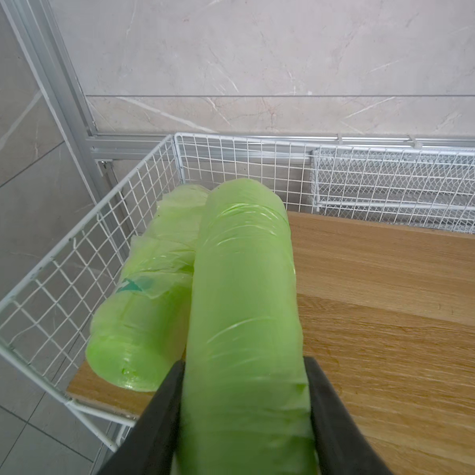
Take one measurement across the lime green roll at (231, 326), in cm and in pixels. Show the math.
Physical span ≈ 4.0 cm
Opposite edges: (189, 326), (300, 326)
Apparent span = 300 - 189 = 111 px
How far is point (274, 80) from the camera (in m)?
0.337
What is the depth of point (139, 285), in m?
0.145
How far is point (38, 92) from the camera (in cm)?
35.0
